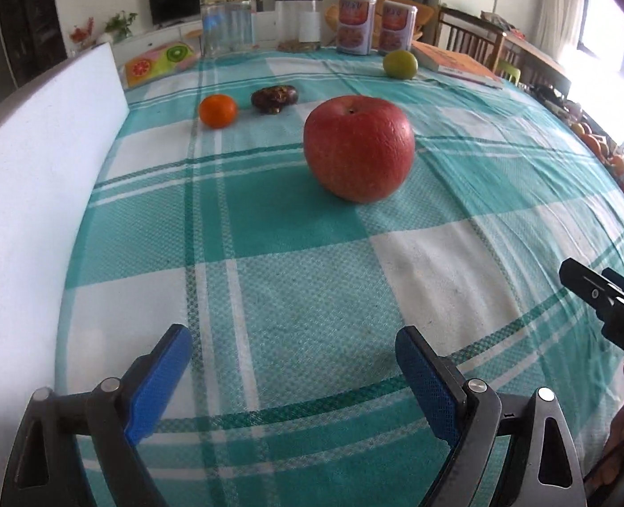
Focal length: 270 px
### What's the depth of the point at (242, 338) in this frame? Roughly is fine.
~12 centimeters.

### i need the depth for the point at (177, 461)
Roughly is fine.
~8 centimeters.

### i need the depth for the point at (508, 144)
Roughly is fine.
~25 centimeters.

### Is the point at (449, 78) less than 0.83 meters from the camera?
Yes.

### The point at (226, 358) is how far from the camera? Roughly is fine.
~11 centimeters.

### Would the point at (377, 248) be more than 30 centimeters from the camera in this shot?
No.

